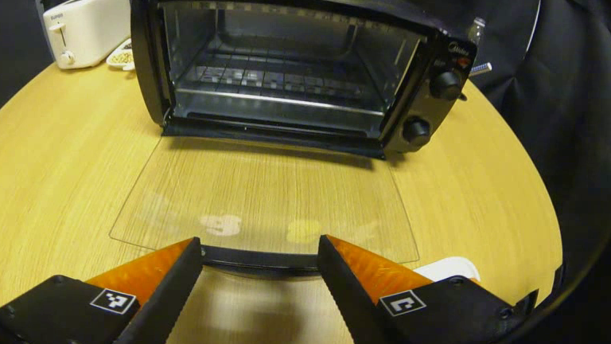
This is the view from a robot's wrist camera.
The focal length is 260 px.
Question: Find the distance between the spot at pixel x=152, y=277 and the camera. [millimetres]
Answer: 93 millimetres

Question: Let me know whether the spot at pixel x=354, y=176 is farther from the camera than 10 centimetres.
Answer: yes

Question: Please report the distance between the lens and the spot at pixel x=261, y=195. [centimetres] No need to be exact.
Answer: 24 centimetres

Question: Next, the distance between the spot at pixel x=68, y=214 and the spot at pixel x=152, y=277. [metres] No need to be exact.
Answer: 0.18 metres

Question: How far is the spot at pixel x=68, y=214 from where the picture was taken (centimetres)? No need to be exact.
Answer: 17 centimetres

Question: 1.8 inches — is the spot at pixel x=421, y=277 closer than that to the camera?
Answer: no

